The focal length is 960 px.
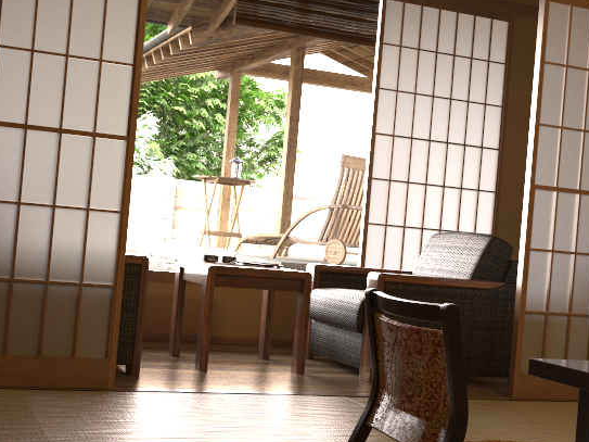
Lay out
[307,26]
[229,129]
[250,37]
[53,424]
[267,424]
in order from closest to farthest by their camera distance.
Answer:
1. [53,424]
2. [267,424]
3. [307,26]
4. [250,37]
5. [229,129]

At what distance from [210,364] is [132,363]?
26.5 inches

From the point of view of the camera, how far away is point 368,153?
6.12m

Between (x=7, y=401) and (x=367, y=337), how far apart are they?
190cm

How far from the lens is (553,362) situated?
2.92 m

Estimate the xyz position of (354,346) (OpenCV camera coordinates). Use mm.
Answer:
(296, 628, 4813)

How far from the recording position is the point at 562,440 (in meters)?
3.61

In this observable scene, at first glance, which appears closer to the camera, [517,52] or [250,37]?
[517,52]

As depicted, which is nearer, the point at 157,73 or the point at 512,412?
the point at 512,412

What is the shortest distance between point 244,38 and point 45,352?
3234mm

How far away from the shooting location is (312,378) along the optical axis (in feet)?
15.1

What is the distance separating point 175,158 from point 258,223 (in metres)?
6.70

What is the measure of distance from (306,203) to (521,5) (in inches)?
250

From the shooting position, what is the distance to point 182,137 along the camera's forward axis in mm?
19018

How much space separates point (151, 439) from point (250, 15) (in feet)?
11.3

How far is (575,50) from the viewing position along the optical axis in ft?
26.3

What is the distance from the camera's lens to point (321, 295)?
5150mm

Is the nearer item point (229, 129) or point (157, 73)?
point (157, 73)

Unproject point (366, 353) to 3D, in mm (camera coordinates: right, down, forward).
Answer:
(346, 642, 4682)

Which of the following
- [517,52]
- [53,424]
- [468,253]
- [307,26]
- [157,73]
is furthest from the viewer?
[157,73]

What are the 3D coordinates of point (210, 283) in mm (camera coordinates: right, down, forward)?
(-394, 296, 4516)

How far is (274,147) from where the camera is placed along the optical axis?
21.2 m

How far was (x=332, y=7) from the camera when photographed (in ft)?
19.9
